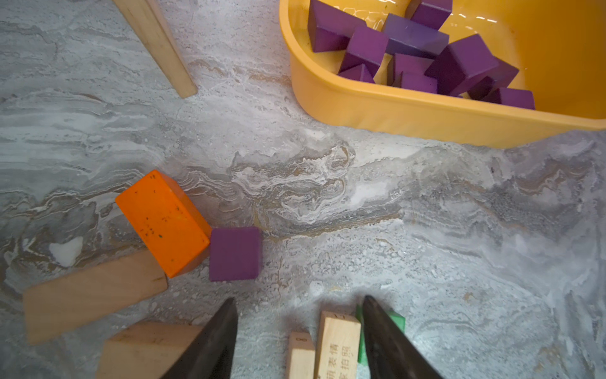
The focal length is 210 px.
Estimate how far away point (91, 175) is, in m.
0.161
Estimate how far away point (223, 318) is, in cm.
7.9
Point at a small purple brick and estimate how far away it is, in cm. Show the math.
Location: (415, 40)
Opposite edges: (408, 54), (419, 24)
Apparent size = sqrt((419 - 408)^2 + (54 - 24)^2) = 32 px
Actual size ≈ 3.0 cm
Distance from the camera = focal length * actual size / apparent size = 210 * 3.0 / 32 = 19.7 cm
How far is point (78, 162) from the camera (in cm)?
16.2
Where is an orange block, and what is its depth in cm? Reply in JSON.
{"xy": [171, 226], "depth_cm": 13.0}
